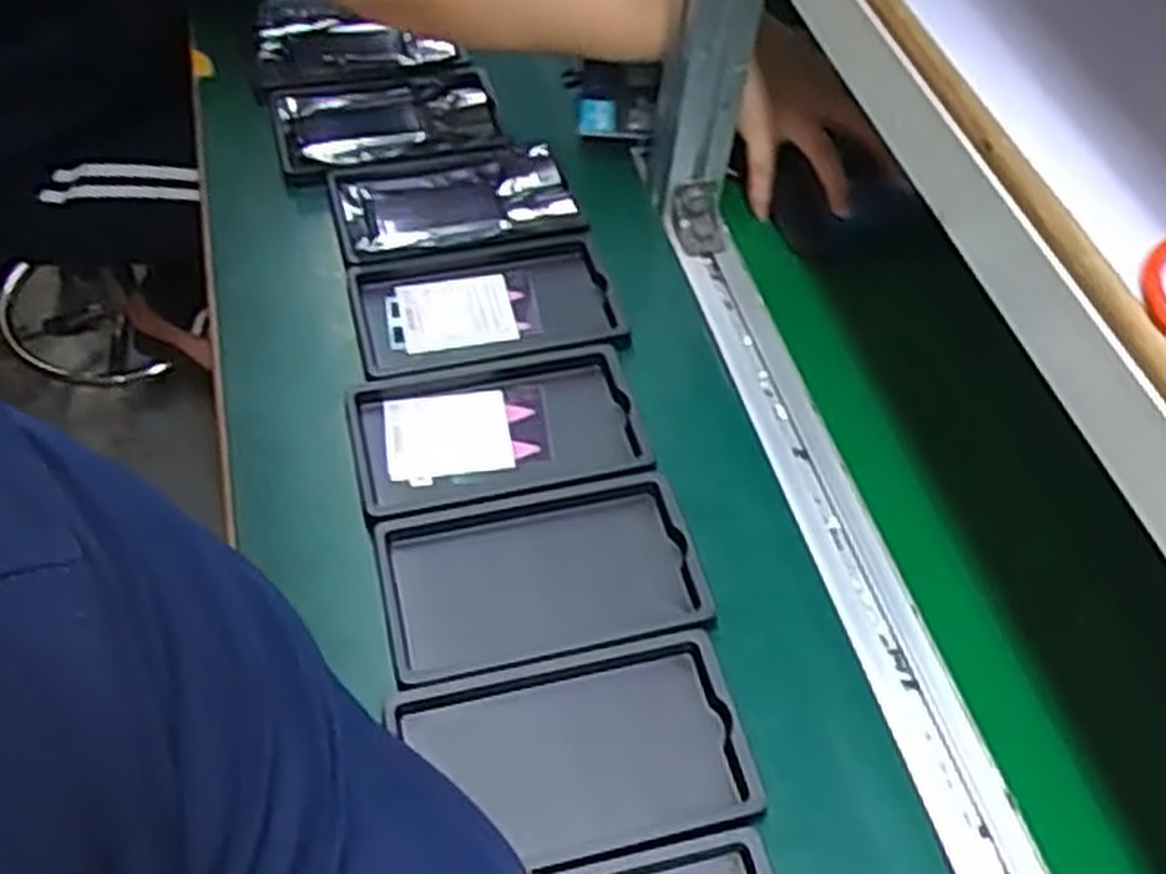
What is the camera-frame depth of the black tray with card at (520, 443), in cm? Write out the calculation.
Opposite edges: (355, 459), (632, 405)
Real span across the line of sight: about 16.0 cm
Apparent span = sqrt((632 - 355)^2 + (459 - 405)^2) = 282 px
Focal length: about 1040 px
Depth = focal length * real span / apparent span = 1040 * 16.0 / 282 = 59.0 cm
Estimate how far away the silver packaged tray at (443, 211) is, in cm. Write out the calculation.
Opposite edges: (336, 222), (568, 184)
Real span across the line of sight: about 15.7 cm
Apparent span = sqrt((568 - 336)^2 + (222 - 184)^2) = 235 px
Depth = focal length * real span / apparent span = 1040 * 15.7 / 235 = 69.5 cm
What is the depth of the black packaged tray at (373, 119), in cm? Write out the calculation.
Opposite edges: (277, 140), (495, 102)
Real span across the line of sight: about 15.8 cm
Apparent span = sqrt((495 - 277)^2 + (140 - 102)^2) = 221 px
Depth = focal length * real span / apparent span = 1040 * 15.8 / 221 = 74.4 cm
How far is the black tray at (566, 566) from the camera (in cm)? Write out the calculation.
Opposite edges: (386, 613), (690, 546)
Real span across the line of sight: about 16.1 cm
Apparent span = sqrt((690 - 386)^2 + (613 - 546)^2) = 311 px
Depth = focal length * real span / apparent span = 1040 * 16.1 / 311 = 53.8 cm
